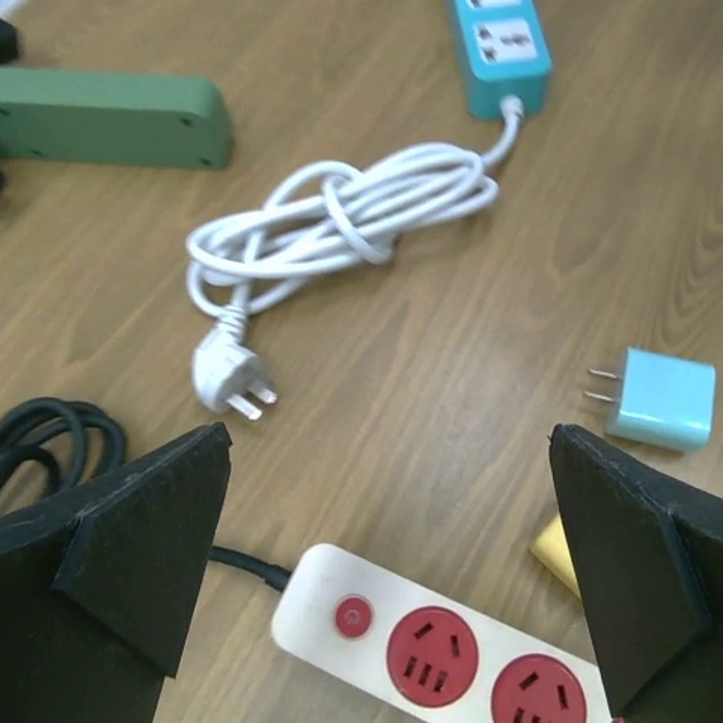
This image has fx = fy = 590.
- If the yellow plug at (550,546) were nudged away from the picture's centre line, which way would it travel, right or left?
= right
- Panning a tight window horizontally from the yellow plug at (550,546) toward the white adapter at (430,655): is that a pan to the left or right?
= left
